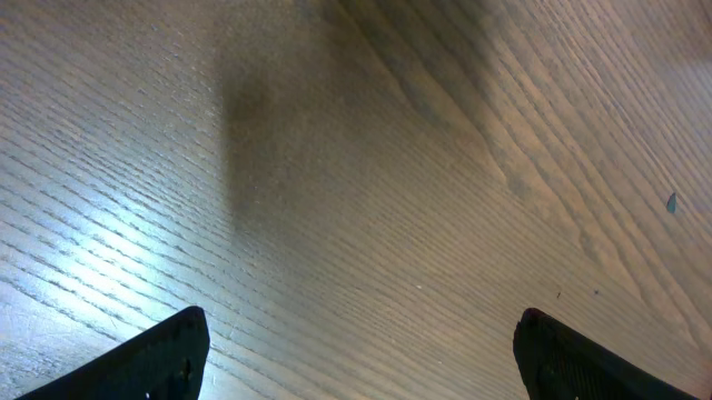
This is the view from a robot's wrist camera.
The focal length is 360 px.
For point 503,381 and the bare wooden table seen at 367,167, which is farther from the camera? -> Point 503,381
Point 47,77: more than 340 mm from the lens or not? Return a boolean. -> False
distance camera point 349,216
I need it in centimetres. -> Approx. 19.9 cm
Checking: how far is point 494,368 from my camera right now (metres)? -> Approx. 0.255 m
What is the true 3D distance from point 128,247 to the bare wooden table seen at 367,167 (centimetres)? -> Approx. 12.3 cm
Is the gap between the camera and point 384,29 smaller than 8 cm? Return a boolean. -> False
